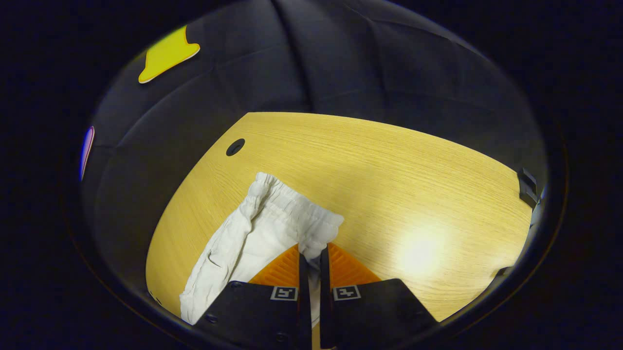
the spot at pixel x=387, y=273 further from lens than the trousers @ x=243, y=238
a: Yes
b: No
b
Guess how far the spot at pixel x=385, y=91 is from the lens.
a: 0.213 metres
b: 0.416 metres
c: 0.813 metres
b
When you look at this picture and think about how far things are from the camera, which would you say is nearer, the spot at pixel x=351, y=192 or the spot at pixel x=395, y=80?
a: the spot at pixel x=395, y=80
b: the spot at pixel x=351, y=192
b
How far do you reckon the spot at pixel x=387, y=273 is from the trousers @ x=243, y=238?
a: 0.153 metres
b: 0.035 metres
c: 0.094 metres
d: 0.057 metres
a
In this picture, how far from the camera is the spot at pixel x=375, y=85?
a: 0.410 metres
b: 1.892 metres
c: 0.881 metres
a
